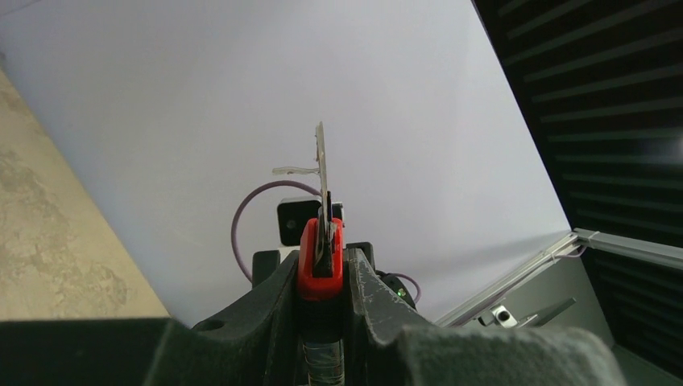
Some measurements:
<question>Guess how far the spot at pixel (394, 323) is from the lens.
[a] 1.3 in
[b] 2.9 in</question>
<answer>b</answer>
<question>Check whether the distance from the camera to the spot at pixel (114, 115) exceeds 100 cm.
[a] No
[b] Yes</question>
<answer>a</answer>
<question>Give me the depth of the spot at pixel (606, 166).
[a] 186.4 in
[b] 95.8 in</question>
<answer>b</answer>
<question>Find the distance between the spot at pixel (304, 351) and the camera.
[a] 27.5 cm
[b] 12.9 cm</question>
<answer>b</answer>
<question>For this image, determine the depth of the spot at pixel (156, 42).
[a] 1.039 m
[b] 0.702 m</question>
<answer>b</answer>
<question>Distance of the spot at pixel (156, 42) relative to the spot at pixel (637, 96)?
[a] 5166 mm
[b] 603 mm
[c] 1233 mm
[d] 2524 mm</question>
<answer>d</answer>
